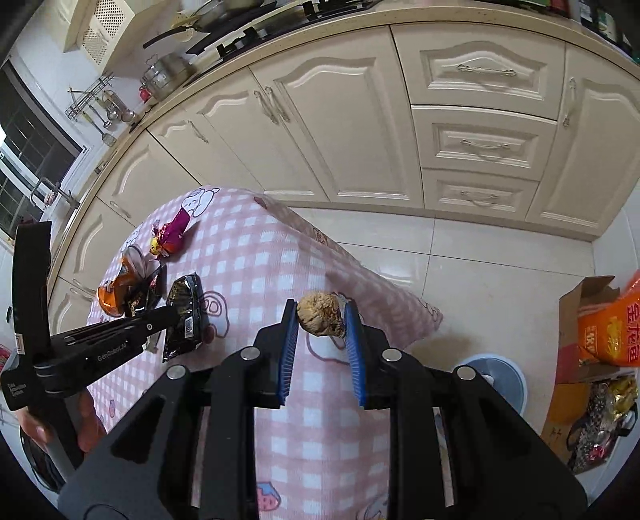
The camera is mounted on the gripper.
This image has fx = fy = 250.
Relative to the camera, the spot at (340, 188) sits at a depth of 96.0 centimetres.
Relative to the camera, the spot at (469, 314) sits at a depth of 70.8 centimetres.
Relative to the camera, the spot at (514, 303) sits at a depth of 65.0 centimetres.
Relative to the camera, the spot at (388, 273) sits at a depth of 90.2 centimetres.
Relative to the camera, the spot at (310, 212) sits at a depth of 120.1 centimetres.
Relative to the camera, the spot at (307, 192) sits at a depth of 106.7 centimetres.
